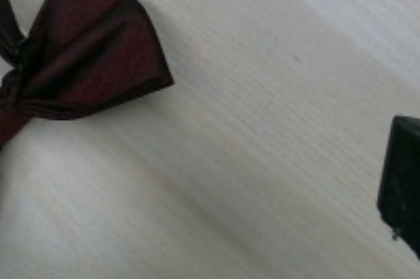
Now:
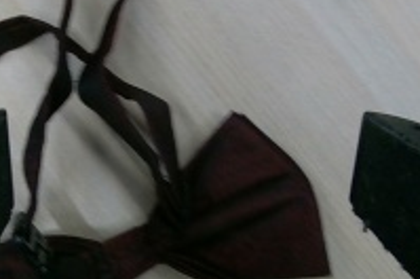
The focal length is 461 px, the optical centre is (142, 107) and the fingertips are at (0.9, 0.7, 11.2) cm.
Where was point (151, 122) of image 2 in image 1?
out of view
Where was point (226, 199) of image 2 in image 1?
[69, 42]
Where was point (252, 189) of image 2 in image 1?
[89, 25]
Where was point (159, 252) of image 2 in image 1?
[11, 101]
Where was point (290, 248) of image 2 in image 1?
[128, 65]
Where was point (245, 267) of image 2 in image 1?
[95, 95]
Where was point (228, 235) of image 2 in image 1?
[77, 74]
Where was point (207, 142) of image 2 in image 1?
out of view
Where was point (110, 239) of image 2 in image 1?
out of view
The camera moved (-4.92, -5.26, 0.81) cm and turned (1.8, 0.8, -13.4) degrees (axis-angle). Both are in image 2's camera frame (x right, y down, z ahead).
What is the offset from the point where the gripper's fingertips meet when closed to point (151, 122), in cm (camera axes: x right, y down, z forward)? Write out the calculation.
Match in image 1: out of view, so can't triangulate
Depth ≈ 14.4 cm
Right of the camera = (x - centre x) × depth / focal length = (151 - 142) × 14.4 / 461 = 0.3 cm
Down from the camera = (y - centre y) × depth / focal length = (122 - 107) × 14.4 / 461 = 0.5 cm
Offset = (right, down, depth) - fingertips = (0.3, 0.5, 14.4) - (0.9, 0.7, 11.2) = (-0.6, -0.2, 3.2) cm
Between the fingers? no
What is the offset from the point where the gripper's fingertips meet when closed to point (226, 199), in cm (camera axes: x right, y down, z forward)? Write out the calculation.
Match in image 1: (69, 42)
Lens distortion: small
Without the rotation = (69, 42) rotated by (-1.8, -0.8, 13.4) degrees = (78, 41)
Disparity in y = 41 - 199 = -158 px
Pixels from centre = 41 - 107 = -66 px
Depth = (focal length × move down - pixels from centre × move ahead) / disparity = (461 × (-5.26) - (-66) × 0.81) / (-158) = (-2424.86 - (-53.46)) / (-158) = -2371.4 / (-158) = 15.0 cm
Right of the camera = (x - centre x) × depth / focal length = (226 - 142) × 15.0 / 461 = 2.7 cm
Down from the camera = (y - centre y) × depth / focal length = (199 - 107) × 15.0 / 461 = 3.0 cm
Offset = (right, down, depth) - fingertips = (2.7, 3.0, 15.0) - (0.9, 0.7, 11.2) = (1.8, 2.3, 3.8) cm
Between the fingers? no
